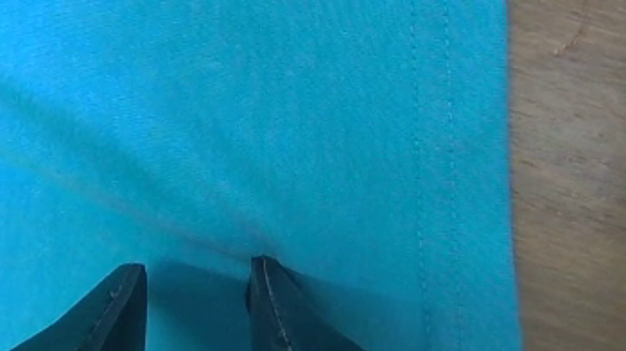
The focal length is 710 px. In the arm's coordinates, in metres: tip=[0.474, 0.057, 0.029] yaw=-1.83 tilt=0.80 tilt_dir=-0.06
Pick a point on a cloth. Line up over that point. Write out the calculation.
Cloth: at (9, 25)
Where the gripper would land: (200, 276)
Offset right in the image ≈ -0.041 m
Offset up in the image ≈ 0.054 m
Image right, in the arm's axes = (cos(yaw), sin(yaw)) = (cos(-1.83), sin(-1.83)) = (-0.256, -0.967)
Image up, in the arm's axes = (-sin(yaw), cos(yaw)) = (0.967, -0.256)
Move = offset right × image right + offset up × image up = -0.041 × (-0.256, -0.967) + 0.054 × (0.967, -0.256) = (0.063, 0.026) m
Goal = tip + move = (0.474, 0.057) + (0.063, 0.026) = (0.537, 0.083) m
Length of the move = √(0.063² + 0.026²) = 0.068 m
Lined up to begin with (within 0.02 m)? 0.068 ≥ 0.02, so no
